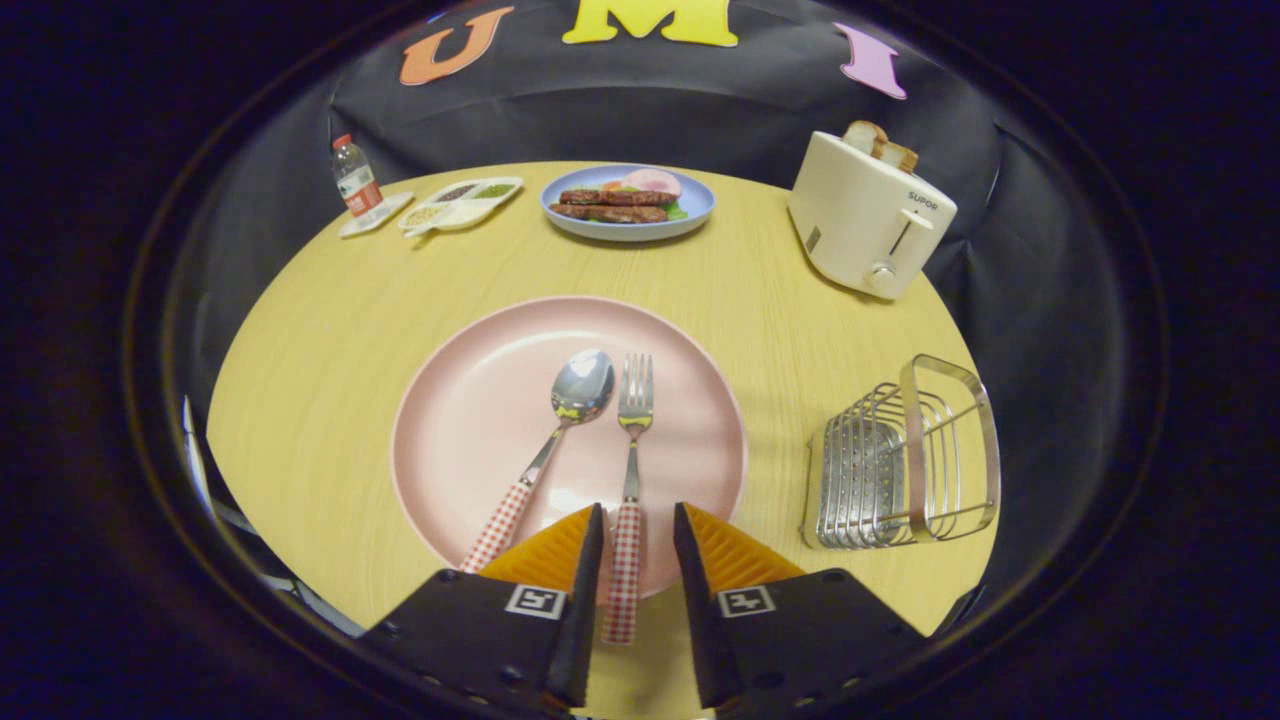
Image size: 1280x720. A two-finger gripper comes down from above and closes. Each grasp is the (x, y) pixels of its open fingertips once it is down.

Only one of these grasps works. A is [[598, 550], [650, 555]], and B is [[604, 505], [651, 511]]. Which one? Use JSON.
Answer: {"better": "B", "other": "misses"}

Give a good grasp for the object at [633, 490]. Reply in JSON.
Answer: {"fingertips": [[603, 504], [654, 508]]}

